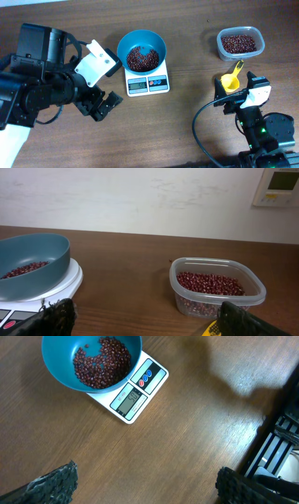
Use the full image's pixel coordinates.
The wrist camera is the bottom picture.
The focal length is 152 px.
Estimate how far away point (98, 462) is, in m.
0.325
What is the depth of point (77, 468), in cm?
32.1
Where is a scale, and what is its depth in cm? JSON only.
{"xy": [135, 396], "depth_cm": 33.3}
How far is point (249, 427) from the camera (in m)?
0.354
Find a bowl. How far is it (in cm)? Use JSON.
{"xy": [91, 361], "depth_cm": 31.5}
